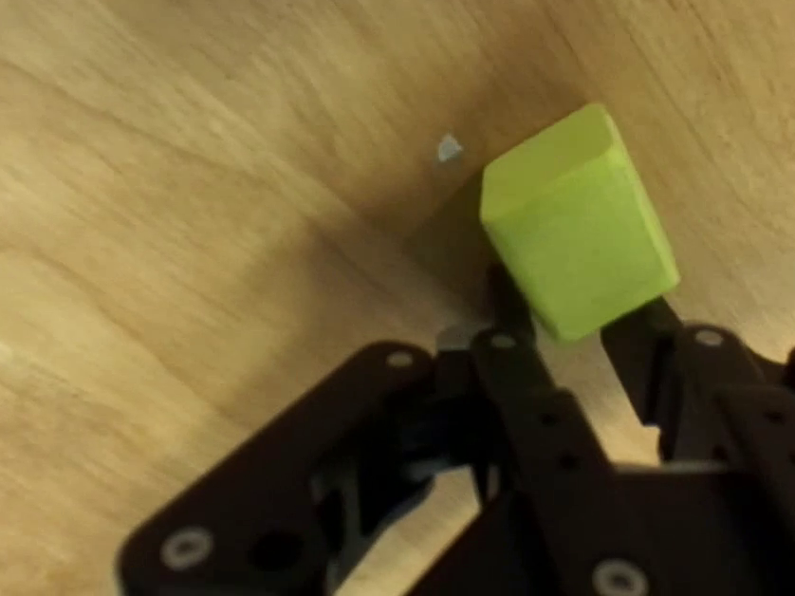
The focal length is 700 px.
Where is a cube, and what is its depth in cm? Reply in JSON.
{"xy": [581, 230], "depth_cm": 13.1}
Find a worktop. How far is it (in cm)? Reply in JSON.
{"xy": [78, 149], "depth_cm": 14.6}
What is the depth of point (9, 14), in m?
0.134
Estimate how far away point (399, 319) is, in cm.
17.1
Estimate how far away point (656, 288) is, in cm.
13.8
